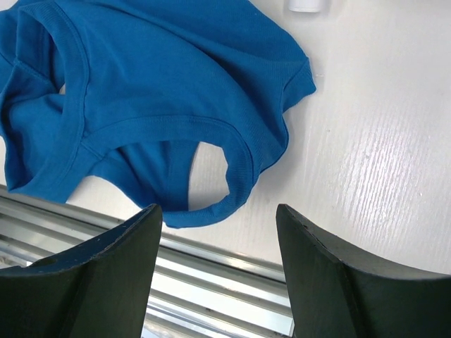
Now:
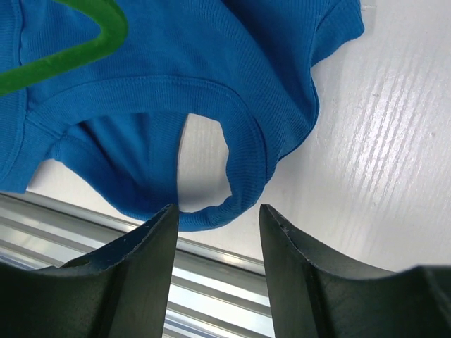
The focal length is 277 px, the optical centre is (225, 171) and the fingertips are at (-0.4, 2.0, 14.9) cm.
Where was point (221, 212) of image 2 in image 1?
[221, 205]
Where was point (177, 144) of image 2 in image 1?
[190, 164]
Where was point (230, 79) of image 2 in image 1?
[229, 118]
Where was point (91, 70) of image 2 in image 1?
[132, 110]
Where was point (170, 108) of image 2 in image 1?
[186, 138]
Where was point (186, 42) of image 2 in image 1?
[200, 94]
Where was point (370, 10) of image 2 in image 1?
[320, 78]
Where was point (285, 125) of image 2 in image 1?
[265, 147]
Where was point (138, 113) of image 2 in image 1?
[163, 141]
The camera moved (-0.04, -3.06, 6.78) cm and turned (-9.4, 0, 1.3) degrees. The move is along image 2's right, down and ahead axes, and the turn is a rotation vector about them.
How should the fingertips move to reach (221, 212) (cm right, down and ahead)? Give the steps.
Match in image 1: (221, 205)
Lens distortion: small
Corrected for the turn = (221, 205) rotated by (9.4, 0, -1.3) degrees = (221, 159)
Shift in y = 159 - 212 = -53 px
Pixels from centre = 159 - 171 = -12 px
Depth = (focal length * move down - pixels from centre * move ahead) / shift = (277 * (-3.06) - (-12) * 6.78) / (-53) = (-847.62 - (-81.36)) / (-53) = -766.26 / (-53) = 14.5 cm
Right of the camera = (x - centre x) * depth / focal length = (221 - 225) * 14.5 / 277 = -0.2 cm
Down from the camera = (y - centre y) * depth / focal length = (212 - 171) * 14.5 / 277 = 2.1 cm
From the fingertips = (right, down, depth) - fingertips = (-0.2, 2.1, 14.5) - (-0.4, 2.0, 14.9) = (0.2, 0.1, -0.4) cm
Between the fingers? yes
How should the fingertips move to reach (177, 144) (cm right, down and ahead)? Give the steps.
Match in image 1: (190, 164)
Lens distortion: small
Corrected for the turn = (190, 164) rotated by (9.4, 0, -1.3) degrees = (189, 119)
Shift in y = 119 - 144 = -25 px
Pixels from centre = 119 - 171 = -52 px
Depth = (focal length * move down - pixels from centre * move ahead) / shift = (277 * (-3.06) - (-52) * 6.78) / (-25) = (-847.62 - (-352.56)) / (-25) = -495.06 / (-25) = 19.8 cm
Right of the camera = (x - centre x) * depth / focal length = (177 - 225) * 19.8 / 277 = -3.4 cm
Down from the camera = (y - centre y) * depth / focal length = (144 - 171) * 19.8 / 277 = -1.9 cm
From the fingertips = (right, down, depth) - fingertips = (-3.4, -1.9, 19.8) - (-0.4, 2.0, 14.9) = (-3.0, -3.9, 4.9) cm
Between the fingers? no
